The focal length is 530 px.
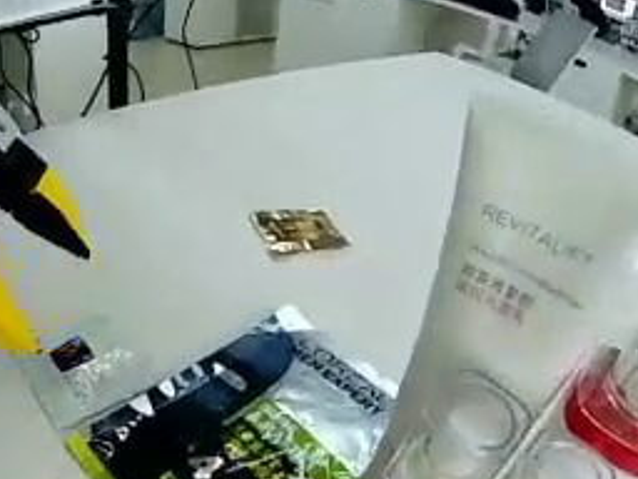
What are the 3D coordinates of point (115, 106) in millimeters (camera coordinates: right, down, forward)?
(-336, -231, 822)

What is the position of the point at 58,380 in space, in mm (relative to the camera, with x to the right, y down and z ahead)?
(-138, 76, 250)

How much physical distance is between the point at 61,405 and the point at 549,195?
0.24 m

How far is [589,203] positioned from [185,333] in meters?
0.24

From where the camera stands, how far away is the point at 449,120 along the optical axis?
28.16 inches

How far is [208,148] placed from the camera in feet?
1.70

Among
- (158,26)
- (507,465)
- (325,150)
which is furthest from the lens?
(158,26)

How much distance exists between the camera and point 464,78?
971 millimetres

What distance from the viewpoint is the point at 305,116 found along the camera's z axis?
63.4 centimetres

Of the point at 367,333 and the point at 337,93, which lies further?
the point at 337,93

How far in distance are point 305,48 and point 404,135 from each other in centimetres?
245.8

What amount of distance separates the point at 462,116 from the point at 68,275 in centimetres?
60.6

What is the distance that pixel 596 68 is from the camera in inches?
77.98

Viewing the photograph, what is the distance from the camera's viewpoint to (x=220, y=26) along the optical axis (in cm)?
350.4

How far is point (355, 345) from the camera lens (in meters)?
0.31

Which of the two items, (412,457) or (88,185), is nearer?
(412,457)

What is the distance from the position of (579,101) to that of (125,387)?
2306 millimetres

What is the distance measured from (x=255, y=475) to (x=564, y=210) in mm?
179

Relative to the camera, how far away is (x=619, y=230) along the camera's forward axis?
0.374 feet

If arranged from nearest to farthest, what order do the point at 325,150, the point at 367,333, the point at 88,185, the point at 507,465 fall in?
the point at 507,465 → the point at 367,333 → the point at 88,185 → the point at 325,150

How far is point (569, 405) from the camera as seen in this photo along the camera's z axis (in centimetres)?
13.1

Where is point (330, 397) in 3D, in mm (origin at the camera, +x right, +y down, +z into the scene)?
(7, 84, 272)

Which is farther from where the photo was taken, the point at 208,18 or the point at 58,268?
the point at 208,18
